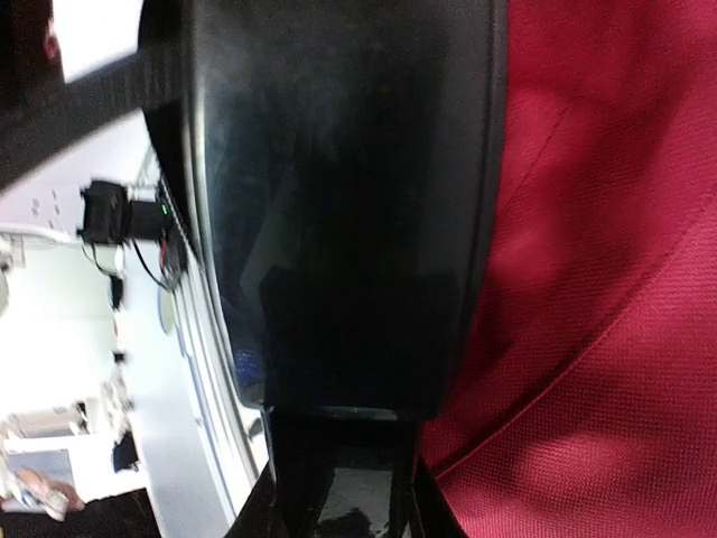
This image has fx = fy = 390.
Q: What's the depth to the point at column 30, row 114? [cm] Number only.
A: 4.8
Q: Less than 20 centimeters from the camera: is that where the point at column 196, row 371 is? (yes/no)
A: no
Q: The point at column 53, row 411 — depth? [cm] Number only.
A: 83.7
